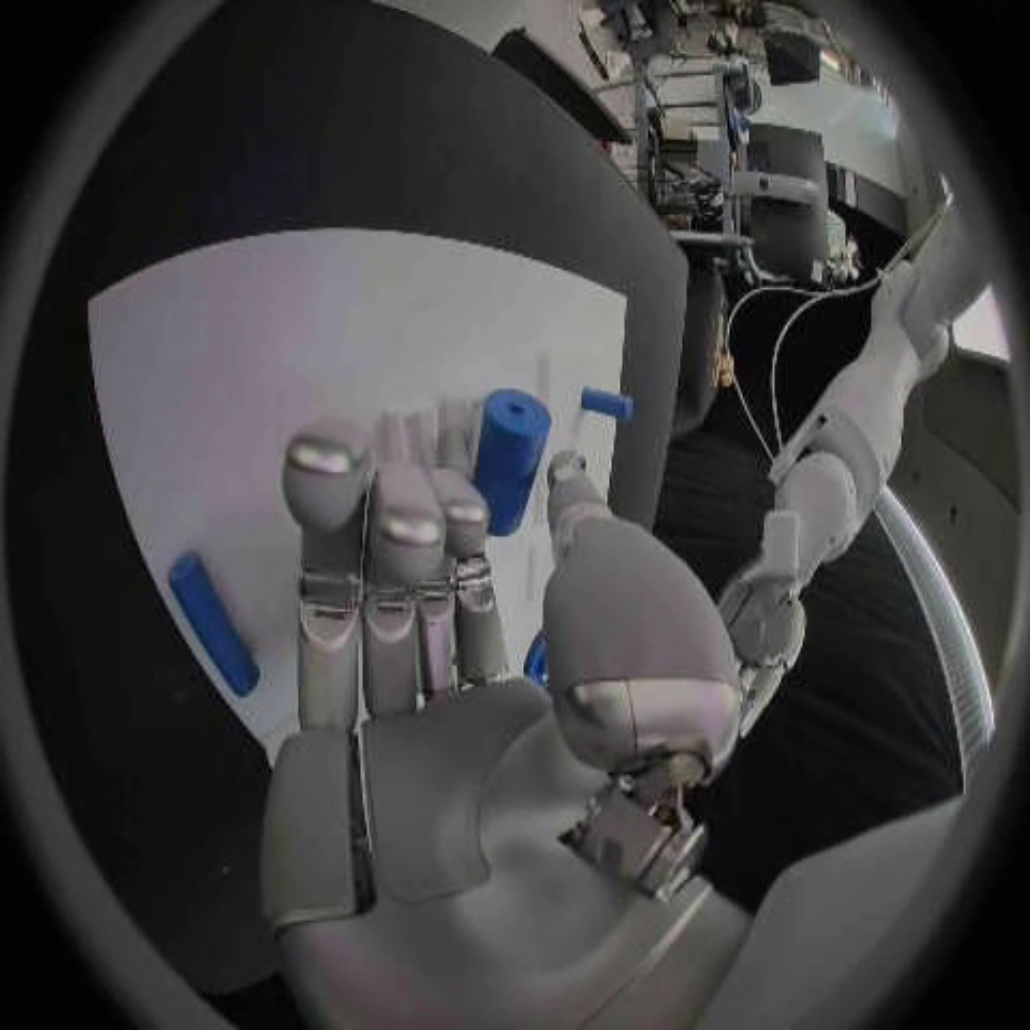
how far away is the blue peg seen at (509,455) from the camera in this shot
About 0.135 meters
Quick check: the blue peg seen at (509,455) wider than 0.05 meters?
No
